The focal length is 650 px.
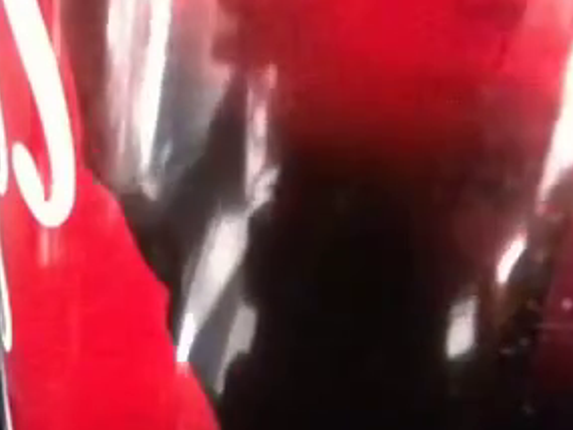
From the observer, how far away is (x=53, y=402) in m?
0.059

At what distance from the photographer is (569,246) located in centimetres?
5.9

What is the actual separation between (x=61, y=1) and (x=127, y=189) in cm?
1.6

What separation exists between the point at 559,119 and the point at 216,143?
2.7 centimetres

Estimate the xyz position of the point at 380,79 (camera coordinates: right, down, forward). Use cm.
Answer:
(0.7, -1.0, 5.2)

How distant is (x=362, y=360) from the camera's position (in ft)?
0.188

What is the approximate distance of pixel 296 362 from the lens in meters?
0.056

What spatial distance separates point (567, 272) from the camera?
6.0 cm

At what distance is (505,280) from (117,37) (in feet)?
0.125

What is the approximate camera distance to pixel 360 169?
53 millimetres

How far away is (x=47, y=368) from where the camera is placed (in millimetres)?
59

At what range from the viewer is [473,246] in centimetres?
5.6

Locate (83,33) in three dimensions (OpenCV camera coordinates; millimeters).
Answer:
(-16, -15, 51)

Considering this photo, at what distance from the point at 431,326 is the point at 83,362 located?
3.1 cm

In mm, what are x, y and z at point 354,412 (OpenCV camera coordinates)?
(6, 18, 58)

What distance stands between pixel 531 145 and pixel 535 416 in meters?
0.026

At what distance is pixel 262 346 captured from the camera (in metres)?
0.056
